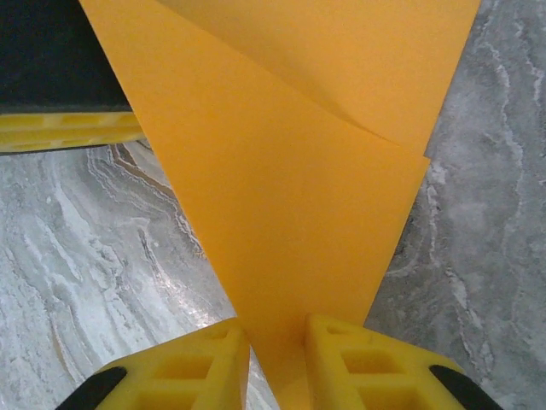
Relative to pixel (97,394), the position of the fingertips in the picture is higher.
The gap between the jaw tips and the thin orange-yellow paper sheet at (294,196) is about 4 cm.
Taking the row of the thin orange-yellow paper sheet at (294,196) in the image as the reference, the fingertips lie below it.
